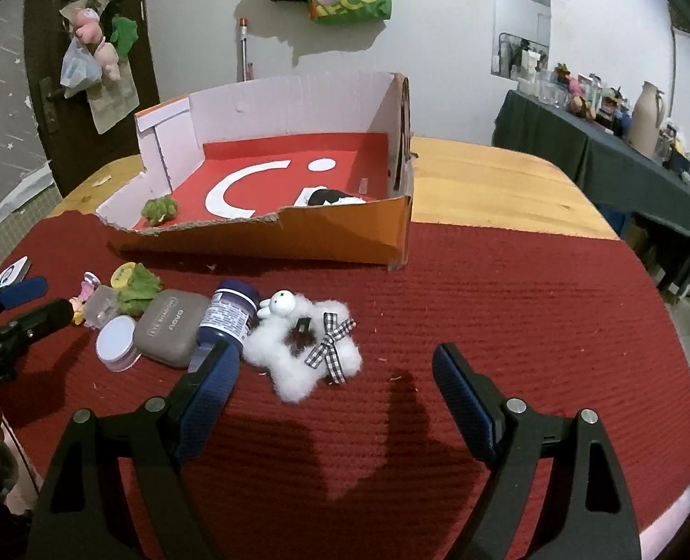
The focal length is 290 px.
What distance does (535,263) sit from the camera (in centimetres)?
20.0

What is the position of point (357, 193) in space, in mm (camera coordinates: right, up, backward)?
(12, 83, -267)

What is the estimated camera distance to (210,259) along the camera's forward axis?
198 millimetres

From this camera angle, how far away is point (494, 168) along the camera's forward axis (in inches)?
13.13

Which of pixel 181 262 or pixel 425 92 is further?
pixel 425 92

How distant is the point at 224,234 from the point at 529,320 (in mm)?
212

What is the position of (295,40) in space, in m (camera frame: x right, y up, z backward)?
(-0.213, 1.095, -0.949)

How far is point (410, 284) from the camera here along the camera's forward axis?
18.4cm

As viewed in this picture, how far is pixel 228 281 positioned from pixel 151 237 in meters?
0.09

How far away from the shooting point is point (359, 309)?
0.17 m

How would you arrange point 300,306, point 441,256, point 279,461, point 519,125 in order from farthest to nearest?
point 519,125 → point 441,256 → point 300,306 → point 279,461

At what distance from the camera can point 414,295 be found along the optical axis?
178 millimetres

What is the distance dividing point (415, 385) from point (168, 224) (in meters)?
0.26

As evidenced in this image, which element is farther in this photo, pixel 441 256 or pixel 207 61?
pixel 207 61

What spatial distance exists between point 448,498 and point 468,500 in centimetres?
1.0

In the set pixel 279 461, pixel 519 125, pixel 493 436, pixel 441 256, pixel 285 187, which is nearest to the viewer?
pixel 493 436

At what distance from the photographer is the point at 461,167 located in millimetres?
327

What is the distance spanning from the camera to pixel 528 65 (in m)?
0.73

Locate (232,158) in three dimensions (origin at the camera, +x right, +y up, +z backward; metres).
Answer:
(-0.149, 0.161, -0.335)

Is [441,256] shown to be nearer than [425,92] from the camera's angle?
Yes

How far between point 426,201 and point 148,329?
0.25 m

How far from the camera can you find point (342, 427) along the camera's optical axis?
120 millimetres

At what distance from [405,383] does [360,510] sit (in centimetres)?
6.8
